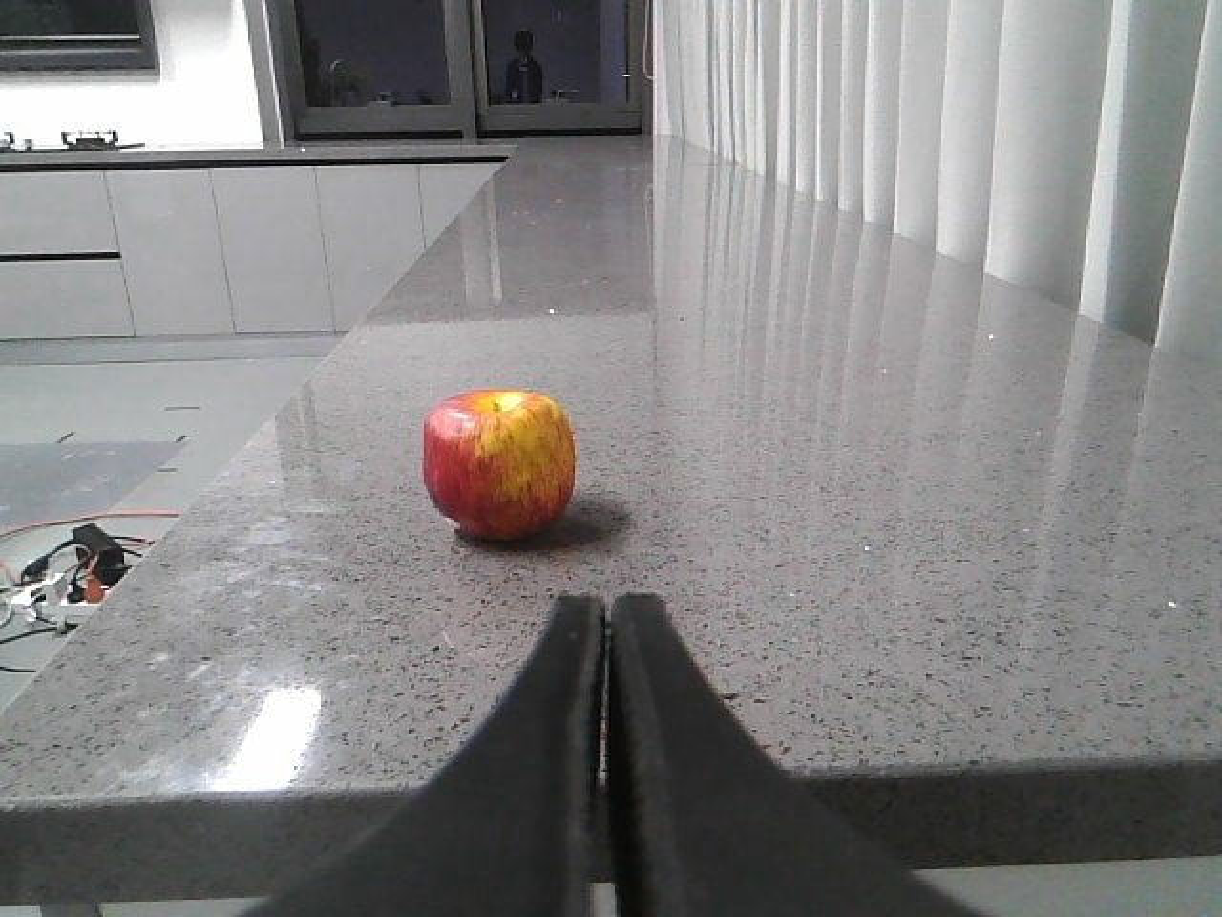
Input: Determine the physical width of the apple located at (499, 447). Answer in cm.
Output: about 6.9cm
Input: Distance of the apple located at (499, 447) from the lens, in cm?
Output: about 41.7cm
